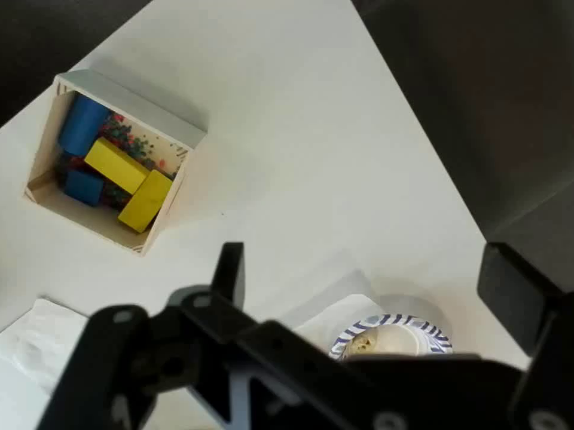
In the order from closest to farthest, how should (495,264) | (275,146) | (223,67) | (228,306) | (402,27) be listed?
(228,306), (495,264), (223,67), (275,146), (402,27)

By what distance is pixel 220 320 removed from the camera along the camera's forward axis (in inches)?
4.19

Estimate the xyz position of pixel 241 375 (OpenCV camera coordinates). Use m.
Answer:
(-0.010, 0.034, 0.093)

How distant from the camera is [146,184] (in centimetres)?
46.0

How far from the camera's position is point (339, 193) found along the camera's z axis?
475 millimetres

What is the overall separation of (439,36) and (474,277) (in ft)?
2.451

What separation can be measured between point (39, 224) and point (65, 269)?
62 millimetres

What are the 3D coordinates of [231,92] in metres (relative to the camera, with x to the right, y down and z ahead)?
(-0.055, -0.123, 0.437)

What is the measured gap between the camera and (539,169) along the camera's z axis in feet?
3.814

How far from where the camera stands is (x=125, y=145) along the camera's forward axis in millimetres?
462

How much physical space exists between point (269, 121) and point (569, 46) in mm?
958

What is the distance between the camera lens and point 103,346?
95mm

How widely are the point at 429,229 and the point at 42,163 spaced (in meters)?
0.409

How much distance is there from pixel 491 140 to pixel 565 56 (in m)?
0.243

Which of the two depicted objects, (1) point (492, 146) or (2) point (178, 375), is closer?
(2) point (178, 375)

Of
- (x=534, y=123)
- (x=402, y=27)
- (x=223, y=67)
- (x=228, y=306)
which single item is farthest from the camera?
(x=534, y=123)

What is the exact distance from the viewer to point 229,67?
42.8 cm

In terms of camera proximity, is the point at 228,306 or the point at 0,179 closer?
the point at 228,306

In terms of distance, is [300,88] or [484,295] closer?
[484,295]

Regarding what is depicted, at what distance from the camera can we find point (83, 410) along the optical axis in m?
0.078

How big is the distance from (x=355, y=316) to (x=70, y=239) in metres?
0.350

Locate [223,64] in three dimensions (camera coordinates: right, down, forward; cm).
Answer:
(-6.2, -14.7, 42.7)

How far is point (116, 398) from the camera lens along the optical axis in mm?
82
